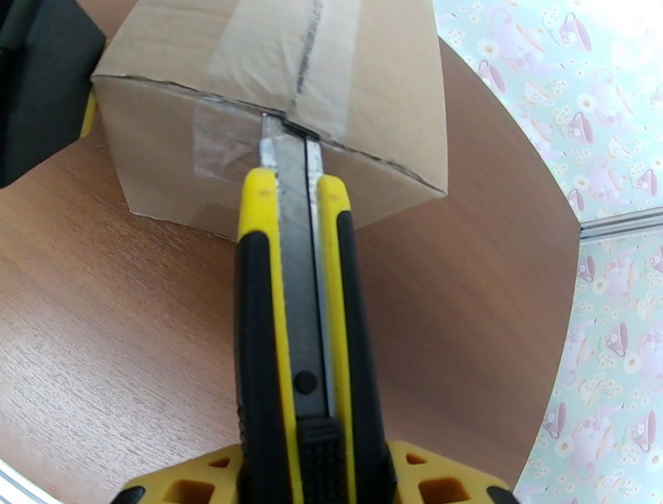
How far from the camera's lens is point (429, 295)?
0.328 meters

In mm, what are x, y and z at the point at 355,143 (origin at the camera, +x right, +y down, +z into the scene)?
(11, -42, 105)

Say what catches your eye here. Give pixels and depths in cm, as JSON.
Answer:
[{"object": "yellow-and-black utility knife", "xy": [302, 315], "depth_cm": 8.2}, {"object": "express box", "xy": [166, 157], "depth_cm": 13.0}]

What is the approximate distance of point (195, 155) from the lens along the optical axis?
12.6cm

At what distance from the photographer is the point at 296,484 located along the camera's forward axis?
0.066 meters

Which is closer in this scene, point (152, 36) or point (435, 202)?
point (152, 36)

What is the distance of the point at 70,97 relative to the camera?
0.073 m

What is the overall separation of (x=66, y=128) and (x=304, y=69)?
0.262 ft

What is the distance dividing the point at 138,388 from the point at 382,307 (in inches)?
8.21

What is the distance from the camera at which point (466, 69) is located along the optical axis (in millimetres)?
422

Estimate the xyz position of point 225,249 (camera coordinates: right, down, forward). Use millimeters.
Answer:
(-68, -19, 246)

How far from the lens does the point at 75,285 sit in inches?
7.66

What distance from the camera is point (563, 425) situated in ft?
1.457

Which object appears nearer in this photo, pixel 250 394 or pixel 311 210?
pixel 250 394

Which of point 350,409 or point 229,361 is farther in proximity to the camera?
point 229,361

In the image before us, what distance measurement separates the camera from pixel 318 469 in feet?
0.224

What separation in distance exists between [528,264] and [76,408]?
0.535 metres

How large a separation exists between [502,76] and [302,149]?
1.809ft
